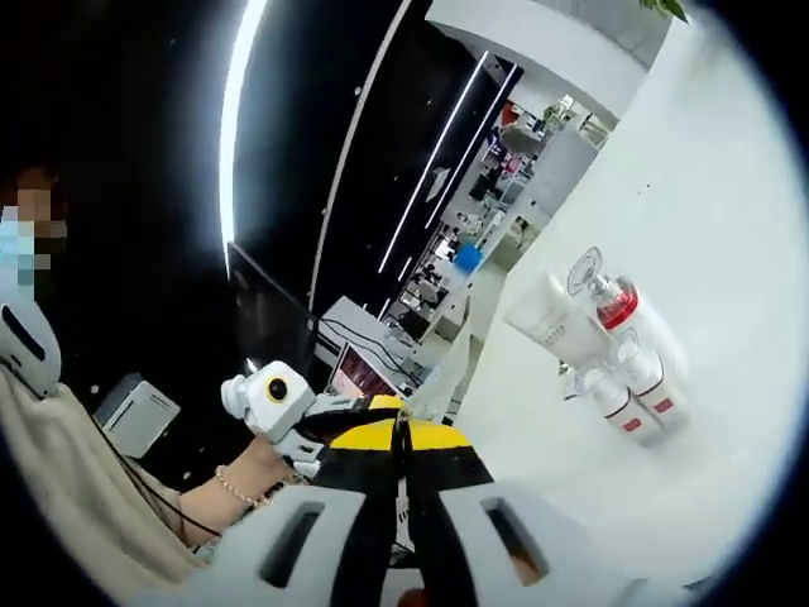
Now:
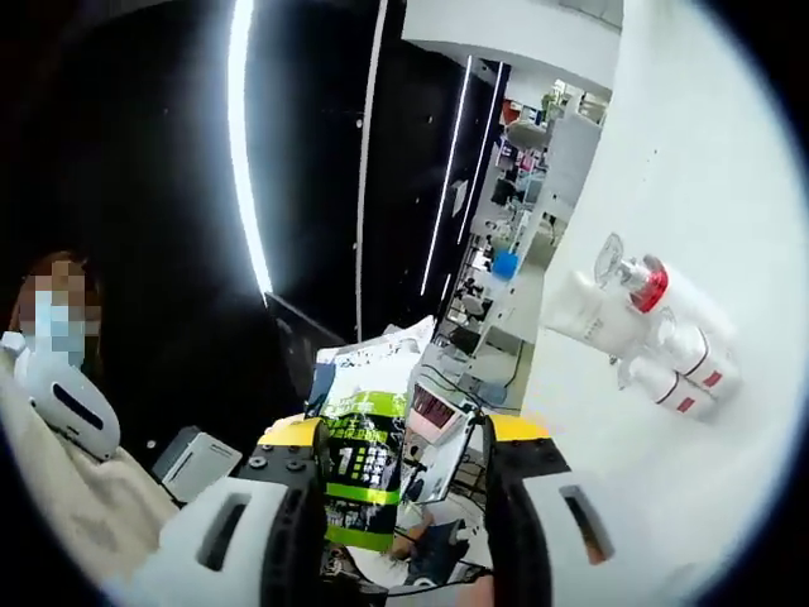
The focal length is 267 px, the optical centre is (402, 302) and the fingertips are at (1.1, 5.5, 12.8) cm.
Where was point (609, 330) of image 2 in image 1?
[571, 339]
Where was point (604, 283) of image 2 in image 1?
[576, 293]
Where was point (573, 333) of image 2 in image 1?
[534, 334]
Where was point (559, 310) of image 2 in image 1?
[526, 309]
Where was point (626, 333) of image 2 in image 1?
[587, 345]
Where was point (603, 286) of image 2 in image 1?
[574, 295]
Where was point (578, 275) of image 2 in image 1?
[552, 278]
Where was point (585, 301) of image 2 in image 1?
[553, 306]
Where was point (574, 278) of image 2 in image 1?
[548, 281]
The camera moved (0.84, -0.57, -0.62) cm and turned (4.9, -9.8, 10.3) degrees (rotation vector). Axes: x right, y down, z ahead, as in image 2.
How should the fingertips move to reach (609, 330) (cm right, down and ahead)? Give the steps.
Match in image 1: (571, 339)
Lens distortion: too large to triangulate
Depth ~ 16.6 cm
Right of the camera ~ 16.7 cm
Down from the camera ~ 2.3 cm
From the fingertips = (right, down, depth) - fingertips = (16.7, 2.3, 16.6) - (1.1, 5.5, 12.8) = (15.6, -3.2, 3.8) cm
Between the fingers? no
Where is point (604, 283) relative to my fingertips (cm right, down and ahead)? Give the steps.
Match in image 1: (576, 293)
Lens distortion: too large to triangulate
Depth ~ 14.9 cm
Right of the camera ~ 14.3 cm
Down from the camera ~ -1.3 cm
From the fingertips = (right, down, depth) - fingertips = (14.3, -1.3, 14.9) - (1.1, 5.5, 12.8) = (13.2, -6.8, 2.1) cm
Between the fingers? no
